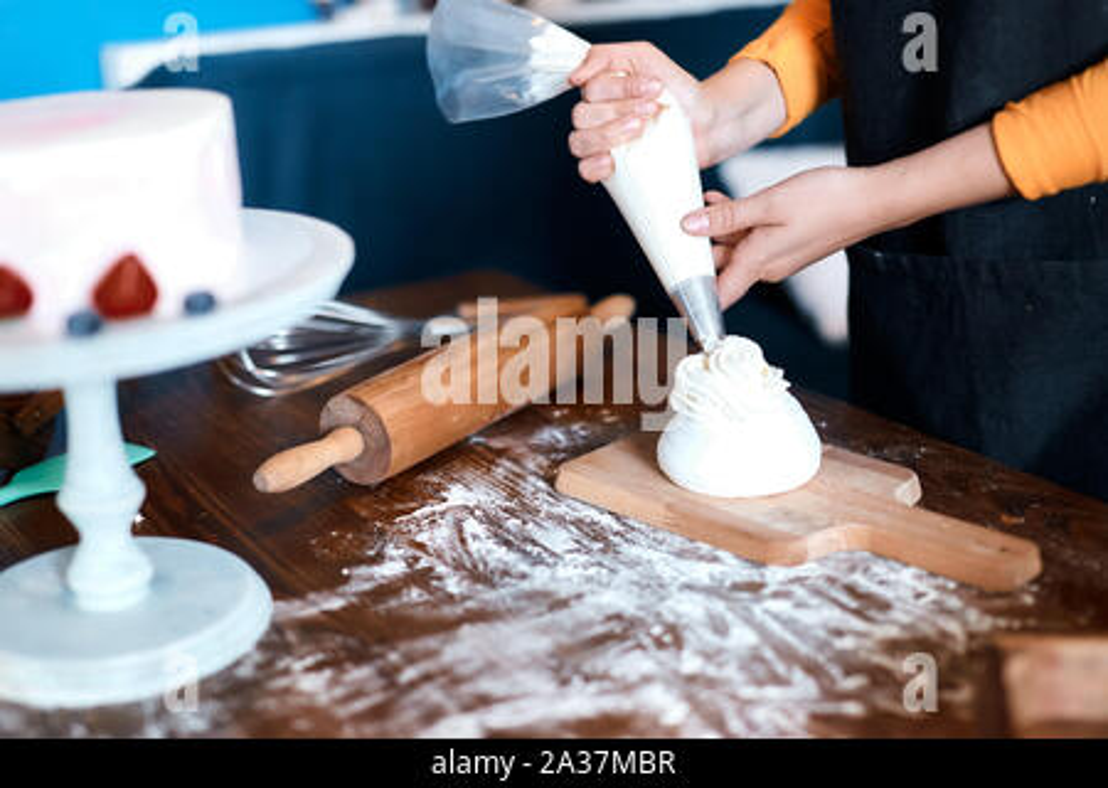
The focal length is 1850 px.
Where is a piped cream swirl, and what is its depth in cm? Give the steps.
Location: (727, 382)
Opposite edges: (670, 392), (784, 375)
Size in pixels = √((784 - 670)² + (392 - 375)²) = 115 px
Real size ≈ 7.2 cm
Distance from the camera = focal length · real size / size in pixels = 1850 · 7.2 / 115 = 115.8 cm
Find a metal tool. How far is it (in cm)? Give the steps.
Location: (360, 343)
Opposite edges: (222, 368), (587, 299)
Size in pixels = √((587 - 222)² + (368 - 299)²) = 371 px
Real size ≈ 30.6 cm
Distance from the camera = focal length · real size / size in pixels = 1850 · 30.6 / 371 = 152.6 cm
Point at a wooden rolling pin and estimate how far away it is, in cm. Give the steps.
Location: (427, 424)
Opposite edges: (259, 488), (634, 301)
Size in pixels = √((634 - 259)² + (488 - 301)²) = 419 px
Real size ≈ 27.8 cm
Distance from the camera = focal length · real size / size in pixels = 1850 · 27.8 / 419 = 122.7 cm
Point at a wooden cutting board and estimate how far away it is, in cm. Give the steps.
Location: (806, 513)
Opposite edges: (560, 474), (1037, 552)
Size in pixels = √((1037 - 560)² + (552 - 474)²) = 483 px
Real size ≈ 29.5 cm
Distance from the camera = focal length · real size / size in pixels = 1850 · 29.5 / 483 = 113.0 cm
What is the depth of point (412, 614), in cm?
106.6
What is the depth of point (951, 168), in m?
1.219
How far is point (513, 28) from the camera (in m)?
1.257
